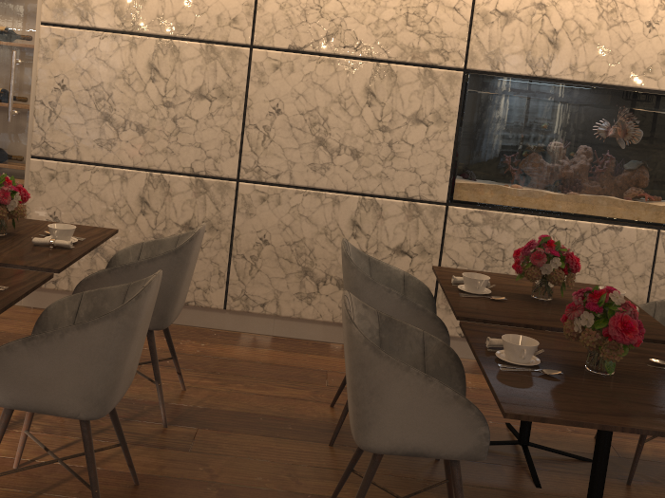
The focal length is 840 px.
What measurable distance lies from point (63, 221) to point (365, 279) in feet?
7.43

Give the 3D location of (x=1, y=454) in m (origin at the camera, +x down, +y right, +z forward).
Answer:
(0.80, -1.28, 3.32)

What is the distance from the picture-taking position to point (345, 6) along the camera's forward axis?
4739 millimetres

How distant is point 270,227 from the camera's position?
5005 millimetres

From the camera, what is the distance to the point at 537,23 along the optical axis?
15.6 ft

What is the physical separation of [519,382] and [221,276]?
2.71 metres

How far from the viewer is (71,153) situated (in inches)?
194

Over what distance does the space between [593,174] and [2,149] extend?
3510 mm

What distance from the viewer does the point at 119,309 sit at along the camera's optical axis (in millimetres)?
2652

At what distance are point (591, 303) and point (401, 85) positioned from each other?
2352 millimetres

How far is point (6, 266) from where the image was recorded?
10.9ft

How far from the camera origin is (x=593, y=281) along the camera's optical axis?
5.05 metres

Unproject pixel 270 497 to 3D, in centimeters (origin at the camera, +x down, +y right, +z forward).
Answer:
(93, -24, 326)

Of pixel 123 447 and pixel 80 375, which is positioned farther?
pixel 123 447

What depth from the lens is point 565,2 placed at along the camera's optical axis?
472cm

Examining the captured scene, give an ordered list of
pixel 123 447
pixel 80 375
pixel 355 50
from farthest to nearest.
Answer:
pixel 355 50 → pixel 123 447 → pixel 80 375

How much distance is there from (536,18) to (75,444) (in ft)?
10.8

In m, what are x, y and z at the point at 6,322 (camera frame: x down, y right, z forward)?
(0.42, -1.86, 4.81)

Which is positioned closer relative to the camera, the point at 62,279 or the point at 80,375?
the point at 80,375

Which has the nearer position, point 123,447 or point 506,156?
point 123,447

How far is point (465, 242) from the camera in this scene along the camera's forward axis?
16.4 feet

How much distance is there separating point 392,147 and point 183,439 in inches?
83.6

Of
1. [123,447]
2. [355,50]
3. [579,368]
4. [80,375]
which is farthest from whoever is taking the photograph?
[355,50]
